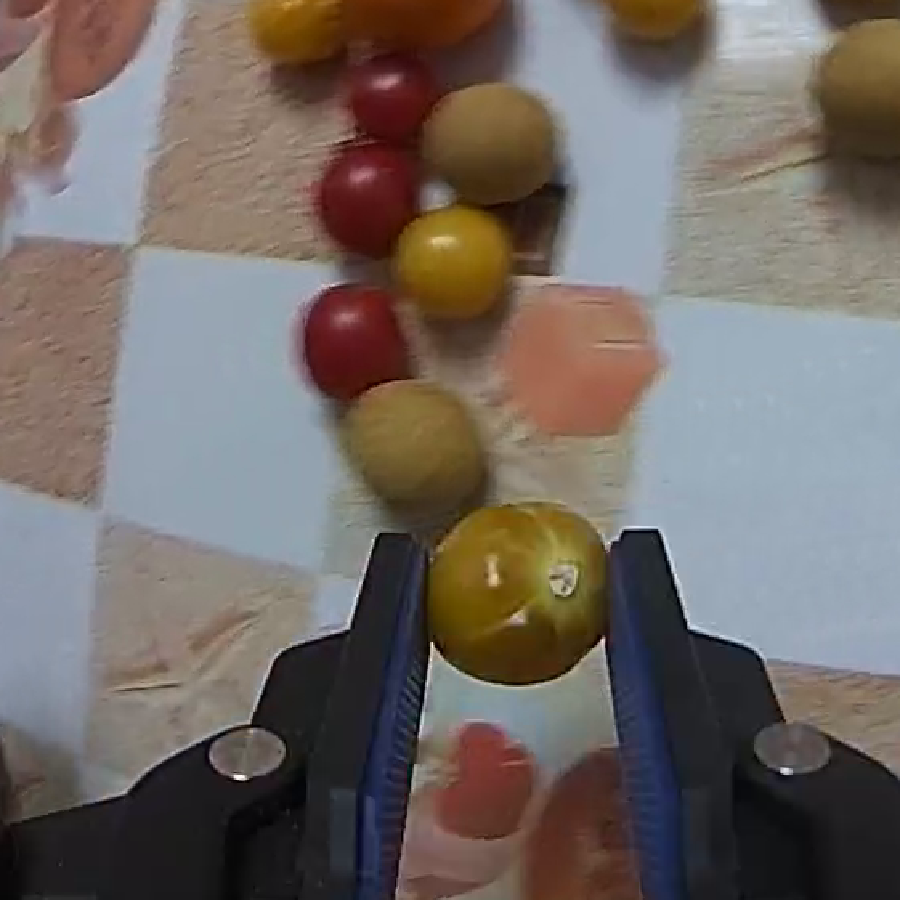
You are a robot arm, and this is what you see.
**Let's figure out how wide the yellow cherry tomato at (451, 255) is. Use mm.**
22mm

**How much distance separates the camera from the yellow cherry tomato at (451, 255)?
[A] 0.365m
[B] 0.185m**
[B]

